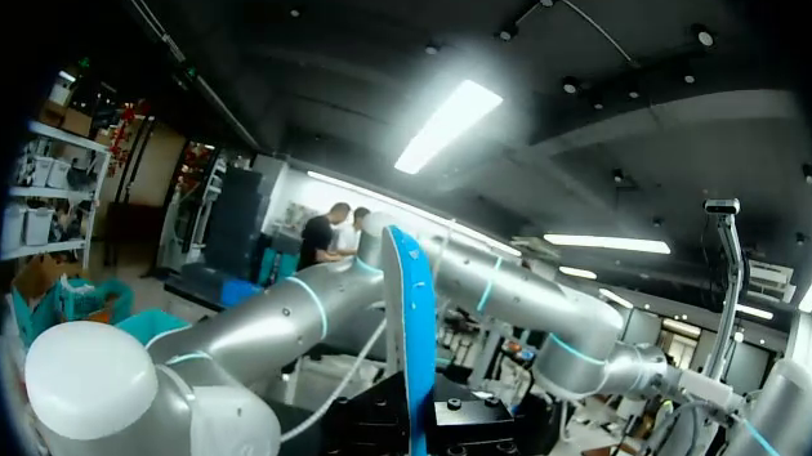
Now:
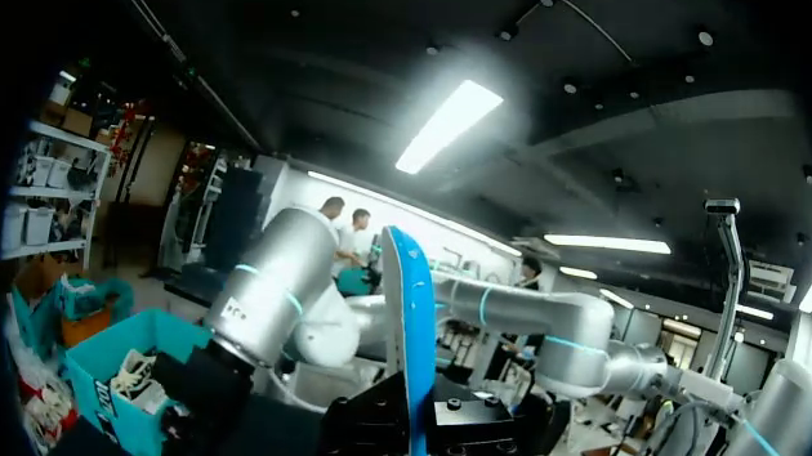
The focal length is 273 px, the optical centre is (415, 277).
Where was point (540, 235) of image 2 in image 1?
[540, 234]
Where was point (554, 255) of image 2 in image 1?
[554, 255]
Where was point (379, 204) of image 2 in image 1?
[379, 203]
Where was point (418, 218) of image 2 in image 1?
[417, 217]
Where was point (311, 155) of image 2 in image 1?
[310, 155]
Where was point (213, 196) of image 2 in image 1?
[212, 196]
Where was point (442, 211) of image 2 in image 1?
[442, 211]
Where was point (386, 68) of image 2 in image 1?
[385, 68]
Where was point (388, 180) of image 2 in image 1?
[387, 180]
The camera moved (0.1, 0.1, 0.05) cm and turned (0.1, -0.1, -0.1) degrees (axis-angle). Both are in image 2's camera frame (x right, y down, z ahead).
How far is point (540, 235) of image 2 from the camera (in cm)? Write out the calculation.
Same point in image 1: (540, 234)
Lens distortion: too large to triangulate
Depth: about 478.1 cm
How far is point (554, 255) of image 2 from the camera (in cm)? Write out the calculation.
Same point in image 1: (554, 255)
Lens distortion: too large to triangulate
Depth: about 491.5 cm
